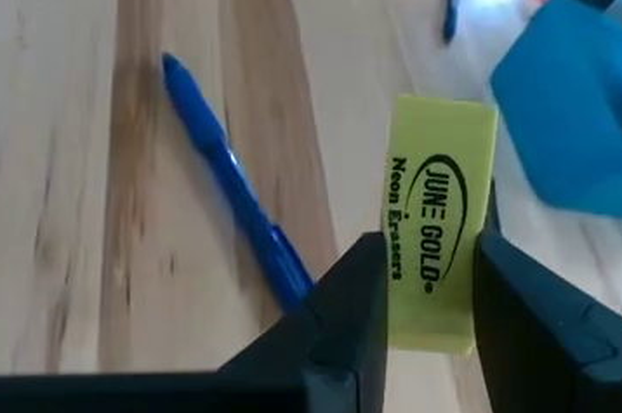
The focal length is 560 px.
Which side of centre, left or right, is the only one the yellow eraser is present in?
right
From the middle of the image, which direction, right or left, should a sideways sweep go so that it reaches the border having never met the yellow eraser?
left
